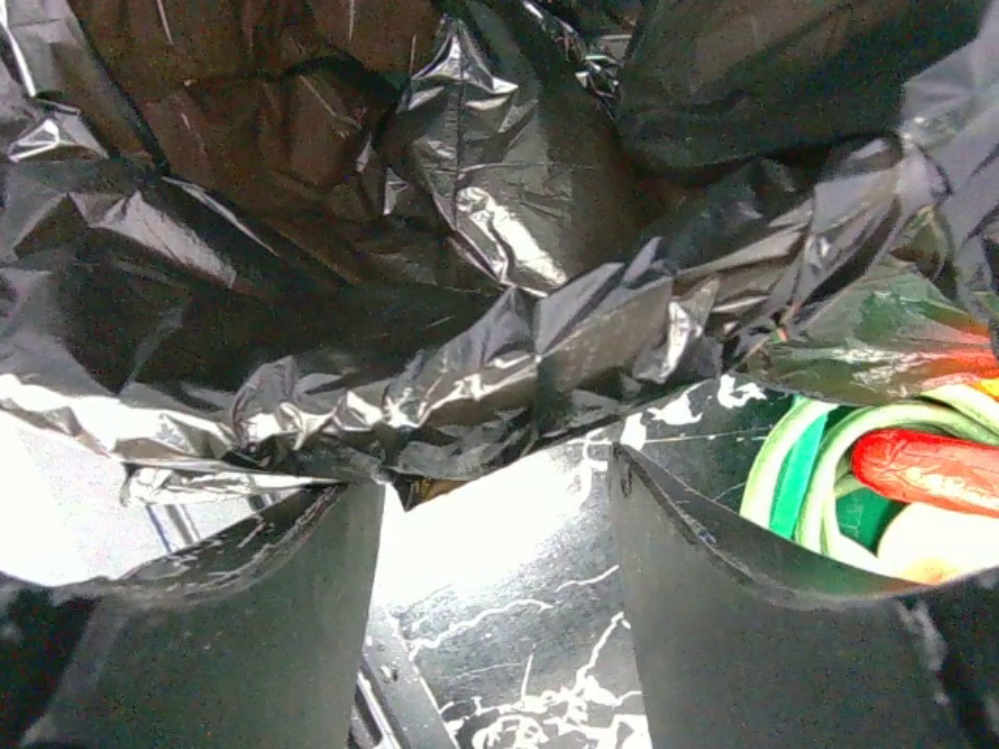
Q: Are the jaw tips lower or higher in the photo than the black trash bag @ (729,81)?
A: lower
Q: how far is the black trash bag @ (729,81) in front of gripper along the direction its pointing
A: approximately 3.4 cm
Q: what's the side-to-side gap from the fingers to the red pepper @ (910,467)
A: right by 17.9 cm
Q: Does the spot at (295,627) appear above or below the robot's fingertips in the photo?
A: below
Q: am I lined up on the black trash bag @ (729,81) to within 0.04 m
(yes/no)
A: no
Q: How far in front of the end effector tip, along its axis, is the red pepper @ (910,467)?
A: approximately 6.0 cm
